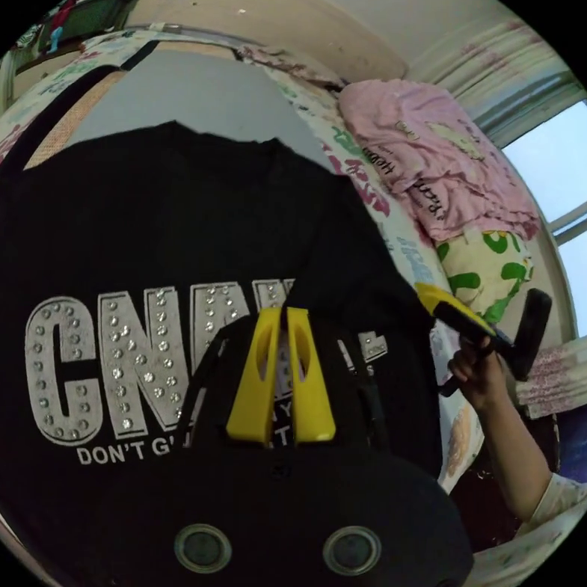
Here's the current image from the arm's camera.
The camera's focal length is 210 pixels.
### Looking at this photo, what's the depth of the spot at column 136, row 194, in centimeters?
Around 16.7 centimeters

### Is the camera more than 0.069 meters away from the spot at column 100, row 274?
Yes

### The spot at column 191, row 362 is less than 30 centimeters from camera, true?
Yes

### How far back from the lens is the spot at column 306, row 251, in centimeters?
Around 25.8 centimeters

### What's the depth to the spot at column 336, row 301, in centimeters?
Around 25.2 centimeters

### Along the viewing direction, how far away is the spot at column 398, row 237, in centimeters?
Around 47.2 centimeters

